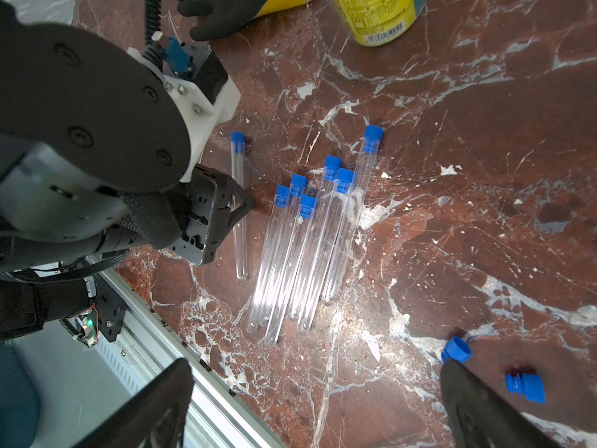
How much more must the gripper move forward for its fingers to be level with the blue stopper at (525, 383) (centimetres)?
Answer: 5.0 cm
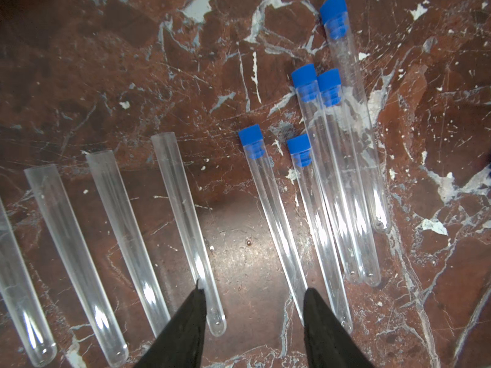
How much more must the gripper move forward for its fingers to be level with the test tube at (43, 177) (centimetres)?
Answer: 6.5 cm
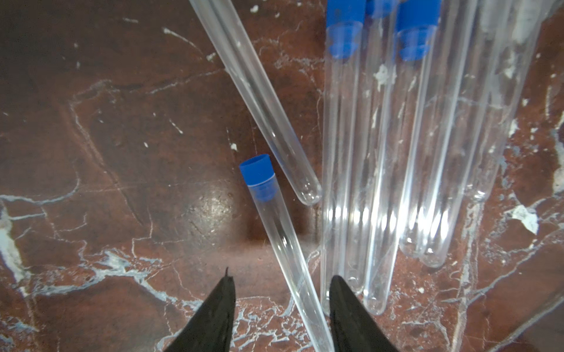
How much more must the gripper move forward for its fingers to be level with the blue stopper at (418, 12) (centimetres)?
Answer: 3.8 cm
